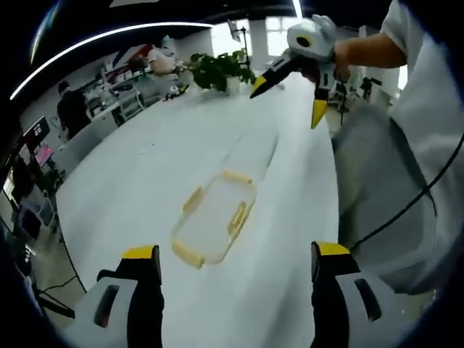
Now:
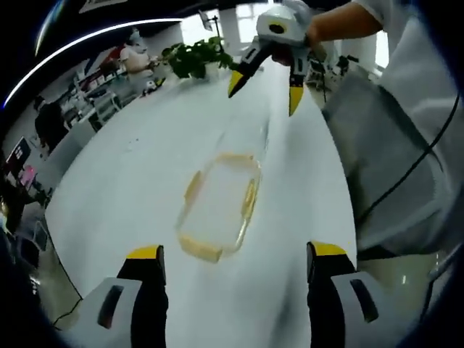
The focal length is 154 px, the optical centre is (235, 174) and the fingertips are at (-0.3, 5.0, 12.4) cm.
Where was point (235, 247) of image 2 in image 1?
[218, 259]
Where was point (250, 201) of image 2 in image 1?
[238, 223]
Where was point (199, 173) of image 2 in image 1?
[200, 189]
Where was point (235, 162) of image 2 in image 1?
[235, 181]
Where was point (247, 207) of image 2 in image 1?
[234, 228]
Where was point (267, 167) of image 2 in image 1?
[263, 191]
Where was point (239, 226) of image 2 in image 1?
[225, 242]
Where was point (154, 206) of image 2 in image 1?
[157, 210]
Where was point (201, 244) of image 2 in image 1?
[189, 250]
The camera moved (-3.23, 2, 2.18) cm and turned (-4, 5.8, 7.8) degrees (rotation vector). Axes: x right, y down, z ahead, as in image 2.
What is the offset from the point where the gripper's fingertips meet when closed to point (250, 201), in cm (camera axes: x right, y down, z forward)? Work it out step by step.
In image 1: (238, 223)
Lens distortion: small
Without the rotation = (238, 223) rotated by (4, -5.8, -7.8) degrees = (228, 212)
Parallax in x = 228 - 250 = -22 px
Pixels from centre = 228 - 235 = -7 px
Depth = (focal length * move right - pixels from centre * move ahead) / parallax = (154 * (-3.23) - (-7) * 2.18) / (-22) = (-497.42 - (-15.26)) / (-22) = -482.16 / (-22) = 21.9 cm
Right of the camera = (x - centre x) * depth / focal length = (250 - 235) * 21.9 / 154 = 2.1 cm
Down from the camera = (y - centre y) * depth / focal length = (201 - 174) * 21.9 / 154 = 3.8 cm
Offset = (right, down, depth) - fingertips = (2.1, 3.8, 21.9) - (-0.3, 5.0, 12.4) = (2.4, -1.2, 9.5) cm
Would the fingertips close on that exact spot? no
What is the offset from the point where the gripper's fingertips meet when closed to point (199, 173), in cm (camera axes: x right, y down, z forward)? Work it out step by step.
In image 1: (200, 189)
Lens distortion: small
Without the rotation = (200, 189) rotated by (4, -5.8, -7.8) degrees = (185, 184)
Parallax in x = 185 - 199 = -14 px
Pixels from centre = 185 - 235 = -50 px
Depth = (focal length * move right - pixels from centre * move ahead) / parallax = (154 * (-3.23) - (-50) * 2.18) / (-14) = (-497.42 - (-109)) / (-14) = -388.42 / (-14) = 27.7 cm
Right of the camera = (x - centre x) * depth / focal length = (199 - 235) * 27.7 / 154 = -6.5 cm
Down from the camera = (y - centre y) * depth / focal length = (173 - 174) * 27.7 / 154 = -0.2 cm
Offset = (right, down, depth) - fingertips = (-6.5, -0.2, 27.7) - (-0.3, 5.0, 12.4) = (-6.2, -5.2, 15.3) cm
Would the fingertips close on that exact spot? no
